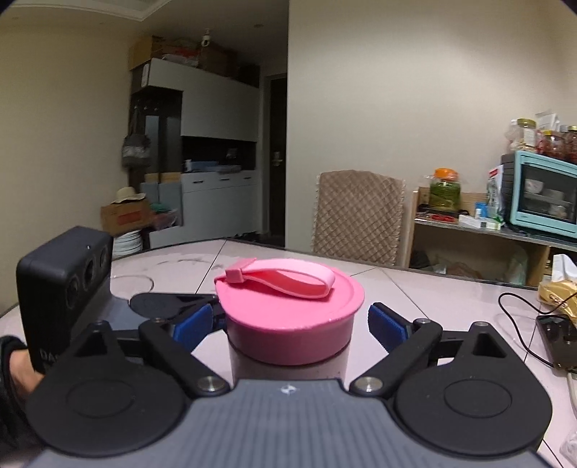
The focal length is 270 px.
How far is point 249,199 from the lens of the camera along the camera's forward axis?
3.206 m

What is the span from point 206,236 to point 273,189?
3.672ft

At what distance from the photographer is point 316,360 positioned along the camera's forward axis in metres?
0.139

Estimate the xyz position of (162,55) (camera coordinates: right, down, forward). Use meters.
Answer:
(-1.126, -1.664, 1.735)

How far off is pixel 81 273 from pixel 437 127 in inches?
54.28

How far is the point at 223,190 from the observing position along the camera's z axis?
278.2 cm

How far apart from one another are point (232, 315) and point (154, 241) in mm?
2301

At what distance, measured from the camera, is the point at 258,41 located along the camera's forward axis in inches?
88.58

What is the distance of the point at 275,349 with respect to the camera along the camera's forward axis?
0.436 ft

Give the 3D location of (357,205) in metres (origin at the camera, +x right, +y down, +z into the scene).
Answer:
(0.318, -0.177, 1.221)

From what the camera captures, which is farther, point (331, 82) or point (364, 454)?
point (331, 82)

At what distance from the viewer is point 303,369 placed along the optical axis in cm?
13.9

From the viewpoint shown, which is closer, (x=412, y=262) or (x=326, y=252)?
(x=412, y=262)

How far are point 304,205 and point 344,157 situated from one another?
36.4 cm

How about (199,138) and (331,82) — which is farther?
(199,138)

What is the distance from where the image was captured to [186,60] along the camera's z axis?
1981mm

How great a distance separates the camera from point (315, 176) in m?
1.458
